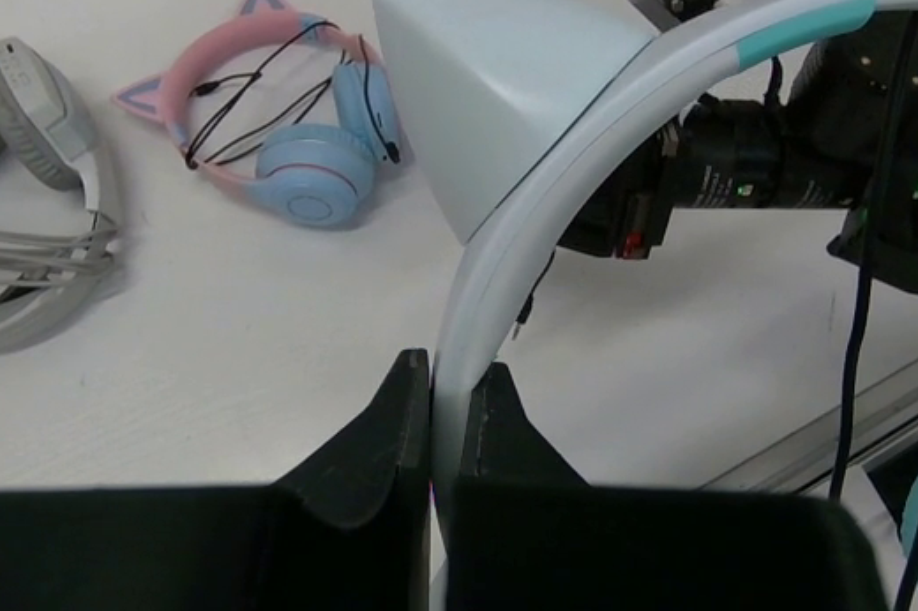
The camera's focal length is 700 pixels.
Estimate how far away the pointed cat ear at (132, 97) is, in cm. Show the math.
True size ≈ 3.3 cm
Endpoints: (113, 97), (156, 99)
Size in the image = √((156 − 113)² + (99 − 97)²) = 43 px
Depth = focal length × true size / size in the image = 700 × 3.3 / 43 = 53.7 cm
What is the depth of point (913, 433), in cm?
57.9
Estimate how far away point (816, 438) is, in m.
0.57
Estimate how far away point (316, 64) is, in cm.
61.3
